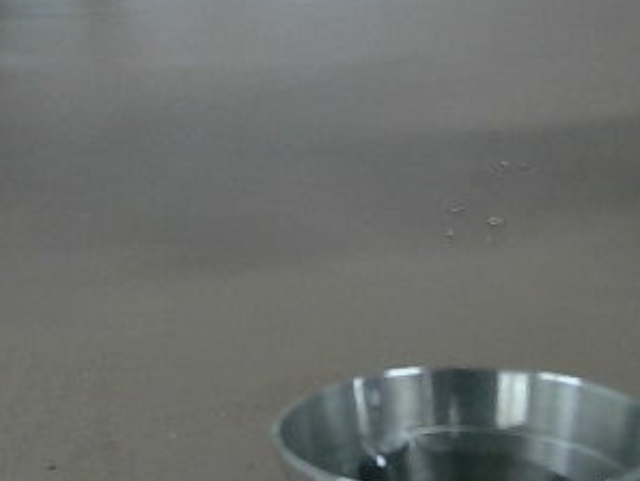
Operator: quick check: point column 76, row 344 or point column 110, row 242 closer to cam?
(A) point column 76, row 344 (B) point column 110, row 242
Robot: A
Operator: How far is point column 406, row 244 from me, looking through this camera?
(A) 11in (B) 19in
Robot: B
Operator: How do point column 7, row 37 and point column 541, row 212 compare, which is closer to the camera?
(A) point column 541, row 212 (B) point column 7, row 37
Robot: A
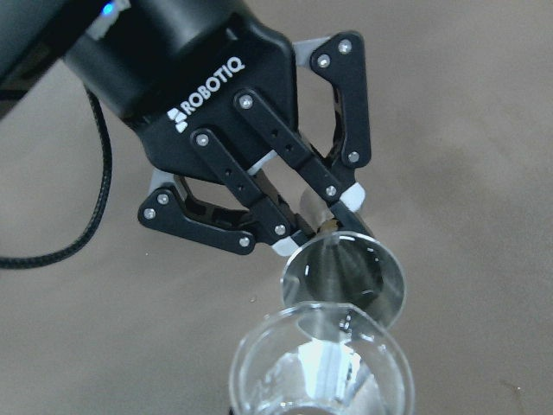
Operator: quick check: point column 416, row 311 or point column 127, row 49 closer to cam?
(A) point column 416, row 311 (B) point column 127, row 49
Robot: B
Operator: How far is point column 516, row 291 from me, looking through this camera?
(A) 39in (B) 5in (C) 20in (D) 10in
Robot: D
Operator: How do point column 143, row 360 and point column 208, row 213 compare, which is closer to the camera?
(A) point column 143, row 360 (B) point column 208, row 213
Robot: B
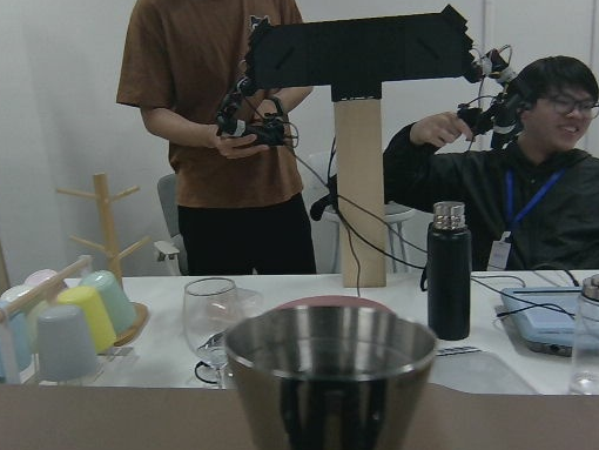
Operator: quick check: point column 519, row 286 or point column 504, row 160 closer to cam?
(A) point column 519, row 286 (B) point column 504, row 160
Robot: A
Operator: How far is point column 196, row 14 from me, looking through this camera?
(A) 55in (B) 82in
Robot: A
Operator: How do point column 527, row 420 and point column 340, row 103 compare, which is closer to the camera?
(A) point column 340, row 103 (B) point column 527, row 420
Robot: B
